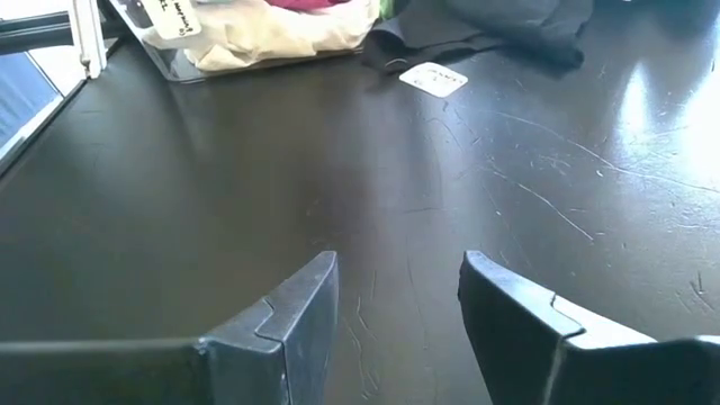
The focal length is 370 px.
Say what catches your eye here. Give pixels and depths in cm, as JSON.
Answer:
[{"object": "black towel", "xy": [494, 27], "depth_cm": 33.1}, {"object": "small white paper tag", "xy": [433, 78], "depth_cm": 30.6}]

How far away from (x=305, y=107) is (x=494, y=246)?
0.621 ft

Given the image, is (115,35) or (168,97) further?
(115,35)

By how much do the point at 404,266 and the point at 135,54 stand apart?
1.375 ft

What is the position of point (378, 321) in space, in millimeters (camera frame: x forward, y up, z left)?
(170, -55, -6)

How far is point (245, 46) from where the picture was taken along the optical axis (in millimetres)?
323

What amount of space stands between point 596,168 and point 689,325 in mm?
98

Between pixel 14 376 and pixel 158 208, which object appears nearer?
pixel 14 376

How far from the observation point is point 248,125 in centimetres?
29.3

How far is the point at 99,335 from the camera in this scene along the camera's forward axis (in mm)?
182

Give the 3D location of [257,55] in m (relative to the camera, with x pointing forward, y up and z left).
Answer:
(0.331, 0.135, 0.099)

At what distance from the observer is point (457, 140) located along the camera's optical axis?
25.1 centimetres

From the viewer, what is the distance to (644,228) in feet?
0.615

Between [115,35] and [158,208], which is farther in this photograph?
[115,35]

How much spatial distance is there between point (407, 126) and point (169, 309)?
0.190m

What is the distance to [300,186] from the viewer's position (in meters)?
0.238

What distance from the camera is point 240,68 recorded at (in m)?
0.344

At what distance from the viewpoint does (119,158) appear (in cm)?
28.3
